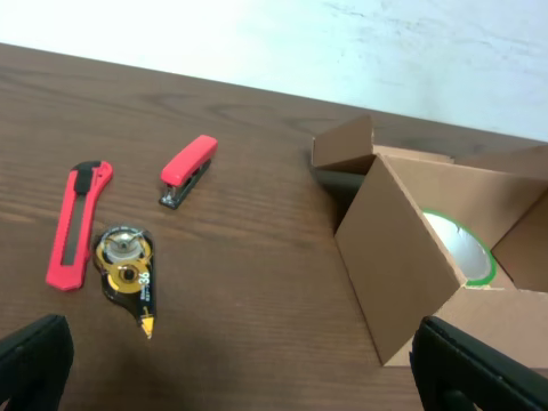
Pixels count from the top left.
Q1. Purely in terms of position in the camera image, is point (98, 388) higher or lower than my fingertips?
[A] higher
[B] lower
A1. B

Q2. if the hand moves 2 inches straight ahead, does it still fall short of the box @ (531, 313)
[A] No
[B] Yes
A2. B

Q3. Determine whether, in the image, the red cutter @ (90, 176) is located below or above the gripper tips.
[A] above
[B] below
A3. A

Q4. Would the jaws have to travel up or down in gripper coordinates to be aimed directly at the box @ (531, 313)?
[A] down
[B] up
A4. A

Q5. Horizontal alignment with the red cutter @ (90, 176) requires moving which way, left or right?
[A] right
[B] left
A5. B

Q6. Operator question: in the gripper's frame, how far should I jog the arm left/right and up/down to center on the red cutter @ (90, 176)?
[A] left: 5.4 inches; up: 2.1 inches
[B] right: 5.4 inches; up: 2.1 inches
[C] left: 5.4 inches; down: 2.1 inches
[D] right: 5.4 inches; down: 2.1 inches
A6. C

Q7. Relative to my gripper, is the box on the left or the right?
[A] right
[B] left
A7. A

